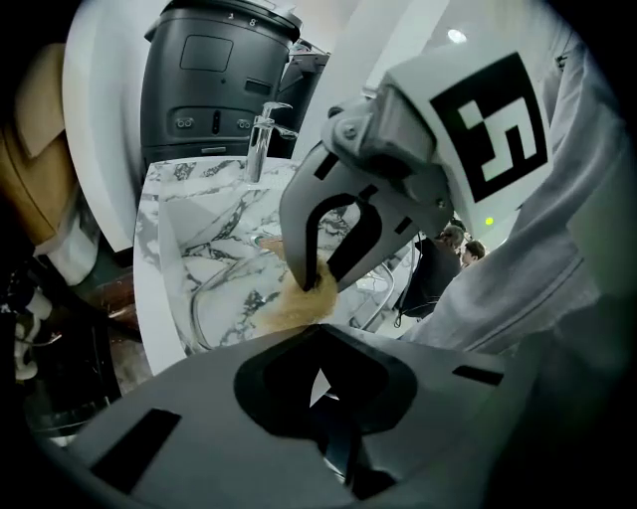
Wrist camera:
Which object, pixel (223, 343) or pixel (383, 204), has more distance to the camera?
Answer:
Pixel (223, 343) is farther.
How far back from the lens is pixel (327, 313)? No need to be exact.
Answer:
Roughly 107 millimeters from the viewpoint.
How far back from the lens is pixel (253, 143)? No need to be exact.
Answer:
The camera is 264 millimeters from pixel (253, 143).
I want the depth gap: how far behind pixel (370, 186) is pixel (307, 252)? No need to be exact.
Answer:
About 22 millimeters.
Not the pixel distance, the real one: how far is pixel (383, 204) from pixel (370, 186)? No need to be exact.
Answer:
My estimate is 17 millimeters.
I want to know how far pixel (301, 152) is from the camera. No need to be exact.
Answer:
It's roughly 616 millimeters from the lens.
